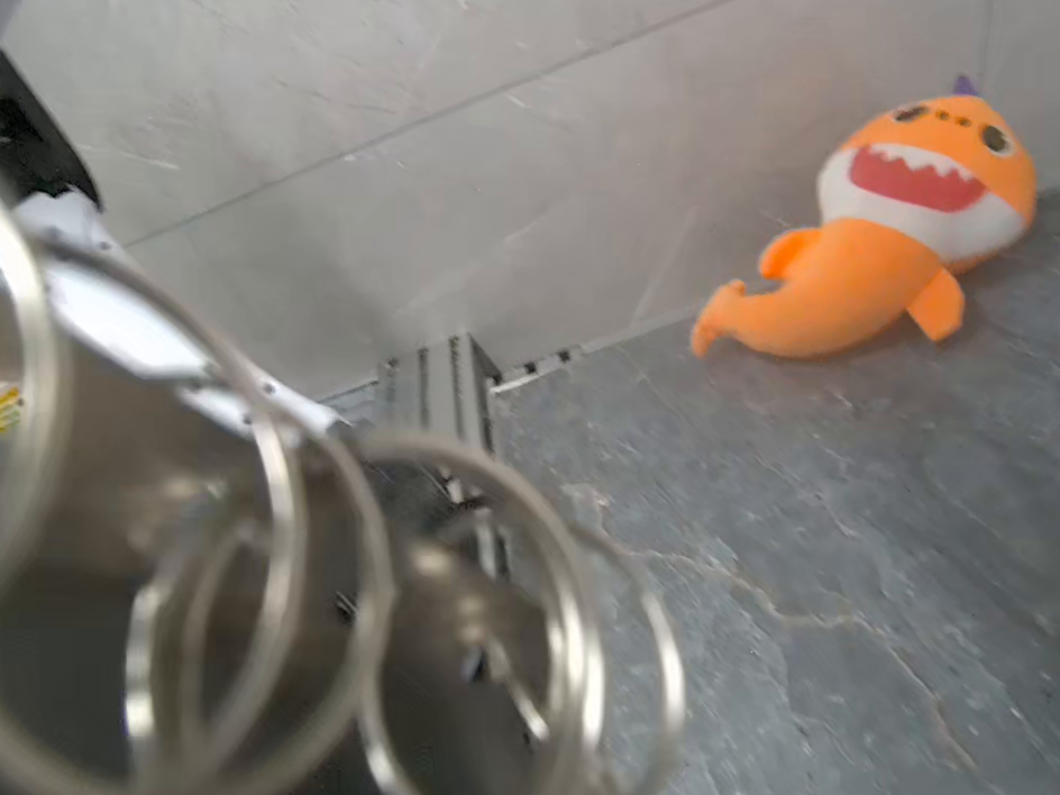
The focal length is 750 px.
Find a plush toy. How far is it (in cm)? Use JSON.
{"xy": [925, 189], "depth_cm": 47.1}
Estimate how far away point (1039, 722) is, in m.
0.316
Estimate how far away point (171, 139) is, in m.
0.564
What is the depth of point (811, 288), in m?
0.493
